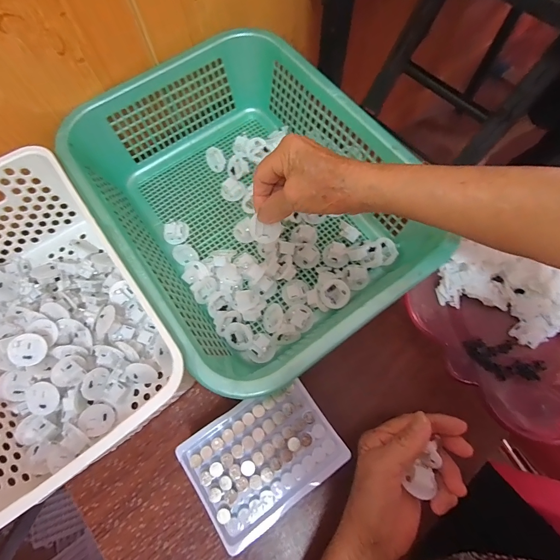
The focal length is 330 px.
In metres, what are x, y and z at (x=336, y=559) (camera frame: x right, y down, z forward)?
(0.046, 0.228, 0.267)

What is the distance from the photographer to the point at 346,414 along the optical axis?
0.353 meters

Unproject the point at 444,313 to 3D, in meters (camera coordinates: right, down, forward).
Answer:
(0.187, 0.038, 0.370)

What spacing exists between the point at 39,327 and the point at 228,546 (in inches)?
11.51

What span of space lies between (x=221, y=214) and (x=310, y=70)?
201 mm

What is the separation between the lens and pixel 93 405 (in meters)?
0.342

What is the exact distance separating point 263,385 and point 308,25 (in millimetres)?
560

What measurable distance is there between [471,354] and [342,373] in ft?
0.465

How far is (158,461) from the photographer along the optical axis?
342 mm

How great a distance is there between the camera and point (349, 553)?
0.265m

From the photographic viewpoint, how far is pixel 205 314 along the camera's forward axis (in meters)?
0.368

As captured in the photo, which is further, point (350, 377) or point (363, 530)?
point (350, 377)

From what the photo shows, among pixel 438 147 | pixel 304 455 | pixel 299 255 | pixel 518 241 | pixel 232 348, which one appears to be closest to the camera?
pixel 518 241

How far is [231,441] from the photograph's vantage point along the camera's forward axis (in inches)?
11.83

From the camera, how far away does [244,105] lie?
1.579 feet

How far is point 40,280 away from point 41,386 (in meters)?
0.132

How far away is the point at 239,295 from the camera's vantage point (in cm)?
36.8

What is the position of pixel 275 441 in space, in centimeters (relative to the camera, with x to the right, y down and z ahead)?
(-0.4, 14.8, 29.9)

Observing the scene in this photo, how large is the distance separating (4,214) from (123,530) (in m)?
0.366

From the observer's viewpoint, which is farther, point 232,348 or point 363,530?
point 232,348

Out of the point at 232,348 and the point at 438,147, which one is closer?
the point at 232,348

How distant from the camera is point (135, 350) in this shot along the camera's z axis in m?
0.358

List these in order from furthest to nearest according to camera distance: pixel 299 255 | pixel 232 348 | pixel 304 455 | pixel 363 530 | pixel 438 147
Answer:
pixel 438 147 > pixel 299 255 > pixel 232 348 > pixel 304 455 > pixel 363 530
